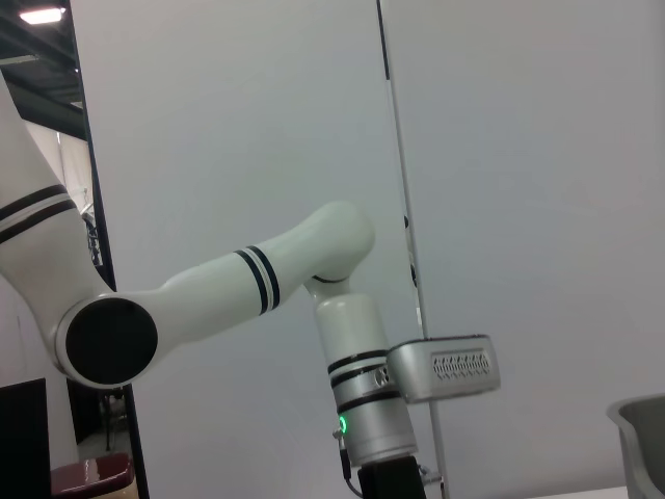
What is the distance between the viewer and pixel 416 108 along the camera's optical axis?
0.791 m

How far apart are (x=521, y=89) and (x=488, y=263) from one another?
220 mm

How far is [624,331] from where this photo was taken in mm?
807

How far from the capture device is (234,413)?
0.836 meters

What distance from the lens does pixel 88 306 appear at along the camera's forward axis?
42.1 centimetres

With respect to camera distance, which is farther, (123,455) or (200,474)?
(123,455)

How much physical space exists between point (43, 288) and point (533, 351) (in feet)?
1.976

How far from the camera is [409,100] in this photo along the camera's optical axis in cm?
79.1

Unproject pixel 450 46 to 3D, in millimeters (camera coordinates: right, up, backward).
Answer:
(138, 255, -784)

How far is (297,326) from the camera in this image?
82.3cm

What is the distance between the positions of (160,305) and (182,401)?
0.438 metres

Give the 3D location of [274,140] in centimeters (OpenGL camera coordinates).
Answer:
(-8.2, 14.2, -80.1)

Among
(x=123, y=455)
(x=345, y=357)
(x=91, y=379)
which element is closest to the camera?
(x=91, y=379)

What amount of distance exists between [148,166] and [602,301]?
60.6 cm

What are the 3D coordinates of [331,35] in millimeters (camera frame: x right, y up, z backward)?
(-9, 268, -785)

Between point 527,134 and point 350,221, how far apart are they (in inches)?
13.70

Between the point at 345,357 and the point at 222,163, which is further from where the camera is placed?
the point at 222,163

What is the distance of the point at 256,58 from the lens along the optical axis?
31.17 inches

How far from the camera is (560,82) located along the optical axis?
78.6cm

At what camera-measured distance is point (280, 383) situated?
82.9 cm

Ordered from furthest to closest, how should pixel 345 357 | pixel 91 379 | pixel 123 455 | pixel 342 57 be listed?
1. pixel 123 455
2. pixel 342 57
3. pixel 345 357
4. pixel 91 379

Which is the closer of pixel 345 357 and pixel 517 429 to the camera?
pixel 345 357

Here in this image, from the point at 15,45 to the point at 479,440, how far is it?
326.5cm
